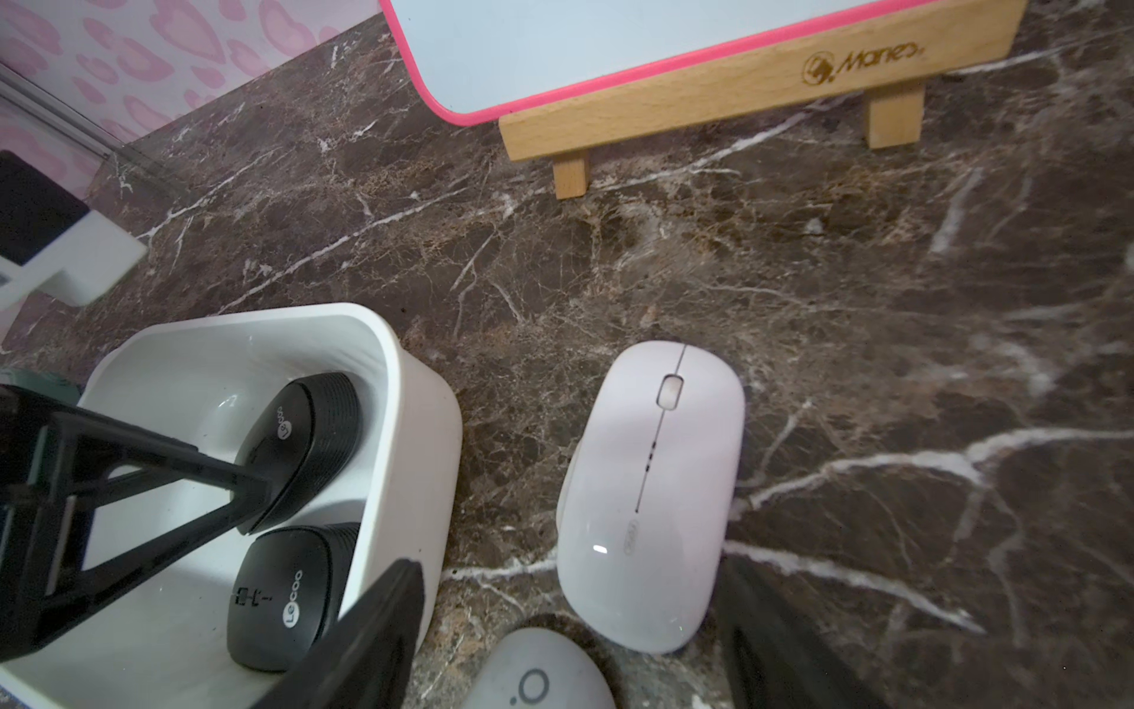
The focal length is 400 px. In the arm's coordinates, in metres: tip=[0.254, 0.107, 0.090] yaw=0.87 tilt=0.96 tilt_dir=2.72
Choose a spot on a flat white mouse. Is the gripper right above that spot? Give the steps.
Flat white mouse: at (651, 491)
Spot straight below the gripper: (617, 574)
Offset right in the image: about 0.014 m
Offset up in the image: about 0.025 m
Image right, in the arm's axes = (cos(yaw), sin(yaw)) = (cos(0.87), sin(0.87)) = (0.645, 0.764)
Image up, in the arm's axes = (-sin(yaw), cos(yaw)) = (-0.764, 0.645)
Move = offset right * image right + offset up * image up = 0.014 * (0.645, 0.764) + 0.025 * (-0.764, 0.645) = (-0.010, 0.027) m
Target = tip + move = (0.254, 0.107) + (-0.010, 0.027) = (0.244, 0.134) m
Distance to move = sqrt((-0.010)^2 + 0.027^2) = 0.029 m
Lined up (within 0.02 m)? 0.029 >= 0.02, so no
